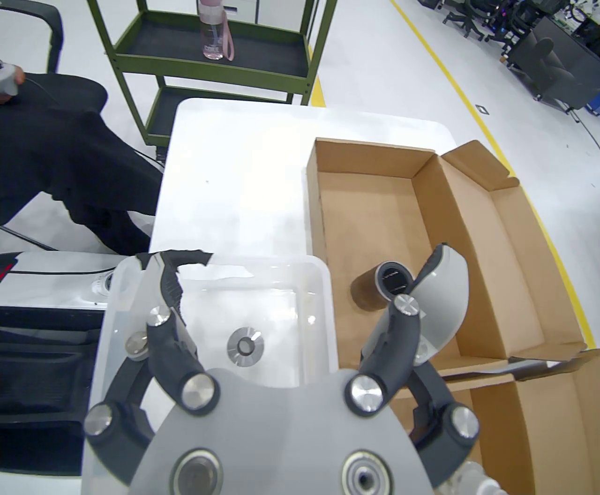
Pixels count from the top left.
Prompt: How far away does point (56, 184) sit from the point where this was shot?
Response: I'd estimate 14.2 inches.

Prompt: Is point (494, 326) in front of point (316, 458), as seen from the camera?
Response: no

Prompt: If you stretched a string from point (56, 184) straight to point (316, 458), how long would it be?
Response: Just about 21.1 inches.

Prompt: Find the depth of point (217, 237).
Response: Point (217, 237) sits about 12.7 inches away.

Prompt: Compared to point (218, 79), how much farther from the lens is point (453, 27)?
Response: 67.0 inches.

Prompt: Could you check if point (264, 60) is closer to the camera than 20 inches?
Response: no

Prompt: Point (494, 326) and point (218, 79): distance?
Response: roughly 36.4 inches

